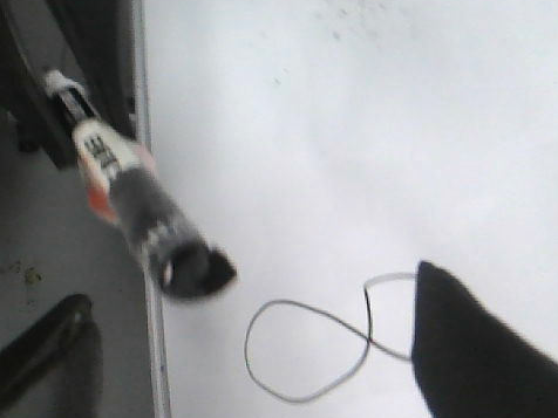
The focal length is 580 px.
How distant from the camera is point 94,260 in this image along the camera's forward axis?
116.7cm

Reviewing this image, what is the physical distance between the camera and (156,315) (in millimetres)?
502

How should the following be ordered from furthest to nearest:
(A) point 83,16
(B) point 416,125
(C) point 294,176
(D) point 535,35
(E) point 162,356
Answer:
(E) point 162,356, (C) point 294,176, (B) point 416,125, (D) point 535,35, (A) point 83,16

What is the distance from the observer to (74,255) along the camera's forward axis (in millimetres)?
1159

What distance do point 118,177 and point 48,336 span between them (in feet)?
0.300

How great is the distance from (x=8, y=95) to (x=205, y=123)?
33.7 centimetres

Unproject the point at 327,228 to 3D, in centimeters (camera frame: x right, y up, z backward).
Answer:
(3.4, -1.4, -41.3)

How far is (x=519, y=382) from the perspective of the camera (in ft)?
0.264

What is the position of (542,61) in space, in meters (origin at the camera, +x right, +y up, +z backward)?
(0.154, 0.087, -0.346)

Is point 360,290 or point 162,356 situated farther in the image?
point 162,356

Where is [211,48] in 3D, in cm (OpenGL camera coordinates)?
(-6.2, 14.8, -52.1)

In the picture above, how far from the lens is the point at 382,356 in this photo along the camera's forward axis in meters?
0.373

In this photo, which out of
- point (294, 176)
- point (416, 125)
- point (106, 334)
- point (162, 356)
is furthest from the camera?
point (106, 334)

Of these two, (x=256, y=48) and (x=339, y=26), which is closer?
(x=339, y=26)

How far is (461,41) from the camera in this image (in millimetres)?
379

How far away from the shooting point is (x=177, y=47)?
550 mm

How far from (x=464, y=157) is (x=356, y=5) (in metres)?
0.152

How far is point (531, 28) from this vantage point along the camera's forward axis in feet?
1.159

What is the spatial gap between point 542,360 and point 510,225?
0.271 metres

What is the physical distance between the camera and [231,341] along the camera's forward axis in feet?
1.462

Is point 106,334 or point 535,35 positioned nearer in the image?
point 535,35

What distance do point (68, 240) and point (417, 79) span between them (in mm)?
948

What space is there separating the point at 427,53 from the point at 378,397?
22.6 cm
